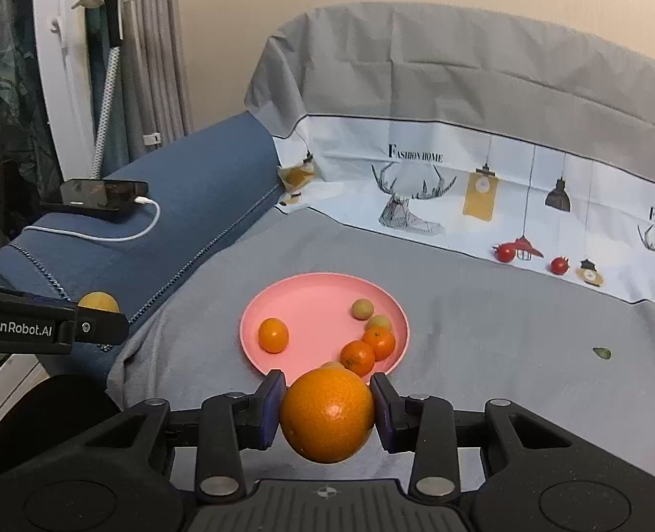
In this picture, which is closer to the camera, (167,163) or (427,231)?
(167,163)

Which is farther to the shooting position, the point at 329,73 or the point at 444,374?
the point at 329,73

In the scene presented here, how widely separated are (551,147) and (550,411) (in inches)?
21.07

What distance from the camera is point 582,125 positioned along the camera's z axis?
0.579 metres

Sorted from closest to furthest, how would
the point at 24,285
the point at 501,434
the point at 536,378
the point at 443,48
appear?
the point at 501,434 < the point at 24,285 < the point at 536,378 < the point at 443,48

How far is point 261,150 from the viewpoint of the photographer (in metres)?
0.680

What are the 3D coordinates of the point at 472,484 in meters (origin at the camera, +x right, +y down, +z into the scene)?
(0.132, 0.195, 0.270)

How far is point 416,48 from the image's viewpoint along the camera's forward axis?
0.640 metres

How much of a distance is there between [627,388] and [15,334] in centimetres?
58.0

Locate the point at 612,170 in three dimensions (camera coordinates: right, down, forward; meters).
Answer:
(0.592, -0.214, 0.577)

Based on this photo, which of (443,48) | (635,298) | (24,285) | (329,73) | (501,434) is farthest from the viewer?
(329,73)

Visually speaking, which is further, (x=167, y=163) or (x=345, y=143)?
(x=345, y=143)

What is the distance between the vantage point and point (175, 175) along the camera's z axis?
51.3 centimetres

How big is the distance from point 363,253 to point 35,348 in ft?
1.725

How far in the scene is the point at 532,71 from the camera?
1.900 feet

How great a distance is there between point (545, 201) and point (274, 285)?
1.863 feet

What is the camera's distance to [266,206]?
28.25 inches

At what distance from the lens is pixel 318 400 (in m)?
0.112

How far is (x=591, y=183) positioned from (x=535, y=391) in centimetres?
50.1

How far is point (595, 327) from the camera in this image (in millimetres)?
438

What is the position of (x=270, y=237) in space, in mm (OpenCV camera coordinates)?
(-96, -48, 609)

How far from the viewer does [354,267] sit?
0.566 m

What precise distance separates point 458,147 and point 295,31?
0.437 m
